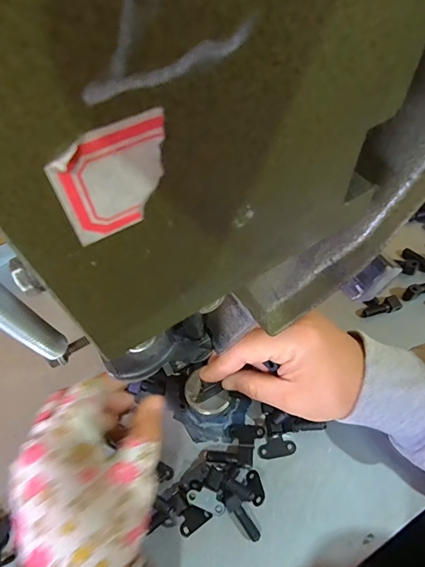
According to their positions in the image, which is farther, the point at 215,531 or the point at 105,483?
the point at 215,531

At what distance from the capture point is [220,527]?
27.8 cm

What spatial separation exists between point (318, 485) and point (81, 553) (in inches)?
7.17

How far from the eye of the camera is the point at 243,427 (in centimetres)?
30.5

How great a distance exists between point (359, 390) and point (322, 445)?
0.084m

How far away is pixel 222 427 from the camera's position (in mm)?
311

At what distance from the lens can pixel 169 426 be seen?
31.4cm

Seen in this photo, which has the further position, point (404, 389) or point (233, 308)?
point (404, 389)

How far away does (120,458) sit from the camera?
0.689 feet

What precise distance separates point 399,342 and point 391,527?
0.148 metres

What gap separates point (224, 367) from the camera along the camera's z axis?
0.263 meters

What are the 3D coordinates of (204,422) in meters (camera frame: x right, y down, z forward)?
(-0.006, 0.116, 0.314)

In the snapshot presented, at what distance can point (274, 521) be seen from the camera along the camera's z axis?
0.914 ft

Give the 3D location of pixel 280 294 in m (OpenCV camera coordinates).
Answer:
(0.030, 0.005, 0.168)

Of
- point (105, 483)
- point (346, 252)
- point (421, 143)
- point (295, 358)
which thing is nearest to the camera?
point (421, 143)

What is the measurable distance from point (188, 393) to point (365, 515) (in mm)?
157

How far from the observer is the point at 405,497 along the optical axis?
28.0cm

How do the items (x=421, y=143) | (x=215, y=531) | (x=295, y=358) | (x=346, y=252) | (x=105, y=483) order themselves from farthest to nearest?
(x=215, y=531), (x=295, y=358), (x=105, y=483), (x=346, y=252), (x=421, y=143)

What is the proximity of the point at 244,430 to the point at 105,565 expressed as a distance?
0.146 m

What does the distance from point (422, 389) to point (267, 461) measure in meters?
0.128

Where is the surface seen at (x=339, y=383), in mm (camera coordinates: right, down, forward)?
(82, 64, 242)

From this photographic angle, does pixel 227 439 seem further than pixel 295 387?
Yes

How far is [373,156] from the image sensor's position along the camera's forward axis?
0.134 metres
